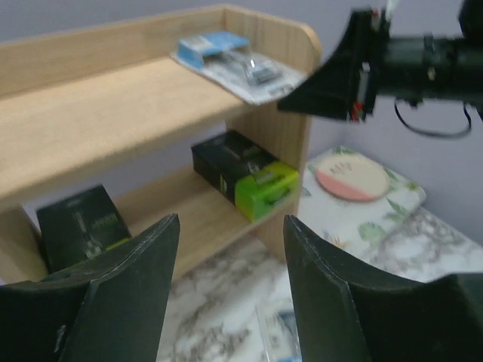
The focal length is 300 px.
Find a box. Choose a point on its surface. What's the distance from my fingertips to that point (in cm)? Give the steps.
Where the fingertips would meet: at (230, 221), depth ≈ 14.9 cm
Box: at (247, 173), depth ≈ 48.2 cm
Forward = object depth - fingertip depth = 48.2 - 14.9 = 33.3 cm
Right of the fingertips ≈ 1.2 cm
Down from the fingertips ≈ -3.6 cm
Distance = √(forward² + right² + down²) = √(33.3² + 1.2² + (-3.6)²) = 33.5 cm
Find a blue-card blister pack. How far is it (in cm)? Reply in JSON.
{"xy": [275, 314], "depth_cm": 57.7}
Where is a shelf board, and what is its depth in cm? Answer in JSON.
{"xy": [212, 222], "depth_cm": 47.3}
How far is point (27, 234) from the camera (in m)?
0.35
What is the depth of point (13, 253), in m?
0.26
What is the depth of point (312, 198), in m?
0.80
